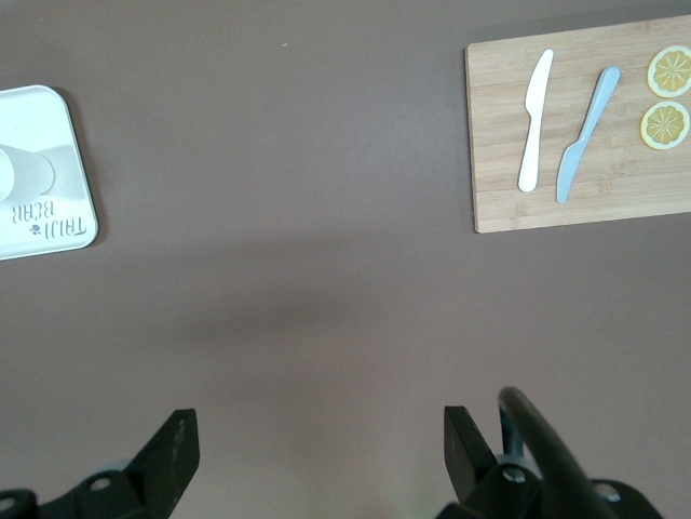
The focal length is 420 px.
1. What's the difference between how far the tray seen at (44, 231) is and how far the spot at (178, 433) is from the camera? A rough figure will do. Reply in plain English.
The tray seen at (44, 231) sits deeper in the scene than the spot at (178, 433), by 46 centimetres.
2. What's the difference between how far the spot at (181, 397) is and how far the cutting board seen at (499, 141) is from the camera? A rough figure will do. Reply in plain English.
The spot at (181, 397) sits deeper in the scene than the cutting board seen at (499, 141), by 10 centimetres.
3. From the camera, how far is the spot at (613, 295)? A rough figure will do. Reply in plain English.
The camera sees the spot at (613, 295) at a depth of 58 centimetres.
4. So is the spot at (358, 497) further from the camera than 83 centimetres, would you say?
no
